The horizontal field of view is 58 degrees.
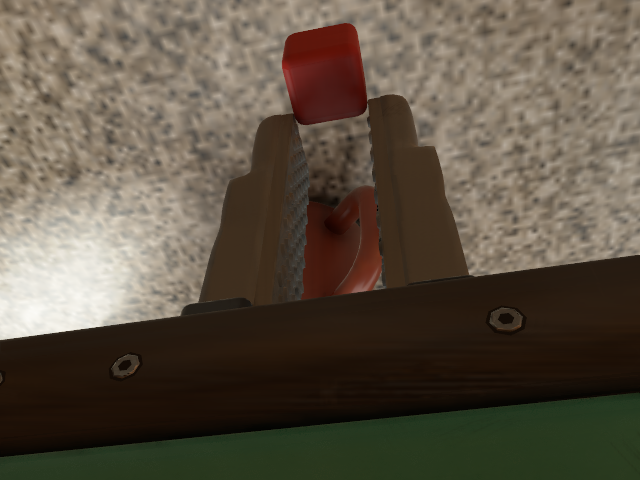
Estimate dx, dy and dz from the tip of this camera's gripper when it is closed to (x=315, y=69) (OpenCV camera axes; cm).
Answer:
(-0.6, -1.4, -1.7)

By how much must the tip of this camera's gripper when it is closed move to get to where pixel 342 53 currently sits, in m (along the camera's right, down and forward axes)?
(0.001, -0.017, -0.020)

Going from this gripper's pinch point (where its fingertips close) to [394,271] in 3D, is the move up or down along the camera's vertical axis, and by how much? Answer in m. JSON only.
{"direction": "down", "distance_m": 0.034}

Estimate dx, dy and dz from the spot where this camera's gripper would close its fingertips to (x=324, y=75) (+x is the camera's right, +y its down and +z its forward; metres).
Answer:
(-0.004, -0.013, -0.016)

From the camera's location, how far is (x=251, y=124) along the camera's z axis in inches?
10.26

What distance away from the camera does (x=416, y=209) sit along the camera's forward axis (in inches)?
4.41

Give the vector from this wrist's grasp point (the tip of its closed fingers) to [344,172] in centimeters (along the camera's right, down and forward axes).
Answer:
(0.7, -0.3, 11.4)

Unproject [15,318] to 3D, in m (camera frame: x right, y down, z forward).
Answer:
(-0.182, 0.047, 0.345)

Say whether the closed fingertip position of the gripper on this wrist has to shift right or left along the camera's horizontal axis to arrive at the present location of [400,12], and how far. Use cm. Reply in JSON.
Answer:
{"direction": "right", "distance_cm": 2.7}

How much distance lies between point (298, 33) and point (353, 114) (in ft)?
0.09

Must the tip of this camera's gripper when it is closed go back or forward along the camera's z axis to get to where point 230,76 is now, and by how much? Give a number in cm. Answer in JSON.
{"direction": "forward", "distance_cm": 8.4}

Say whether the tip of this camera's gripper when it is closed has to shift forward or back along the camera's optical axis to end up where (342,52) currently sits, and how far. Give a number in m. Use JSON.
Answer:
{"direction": "back", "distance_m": 0.020}

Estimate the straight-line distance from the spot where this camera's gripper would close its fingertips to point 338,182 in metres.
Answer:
0.12

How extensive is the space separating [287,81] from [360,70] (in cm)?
1.9

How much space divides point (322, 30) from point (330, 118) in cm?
2.3

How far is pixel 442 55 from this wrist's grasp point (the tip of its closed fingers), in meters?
0.10

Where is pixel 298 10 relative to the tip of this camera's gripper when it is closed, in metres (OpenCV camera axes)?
(-0.013, -0.062, 0.066)

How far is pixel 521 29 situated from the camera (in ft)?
0.76

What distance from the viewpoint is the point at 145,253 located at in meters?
0.31

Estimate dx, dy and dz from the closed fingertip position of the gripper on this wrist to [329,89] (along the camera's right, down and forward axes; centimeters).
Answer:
(-0.2, -1.0, -1.4)
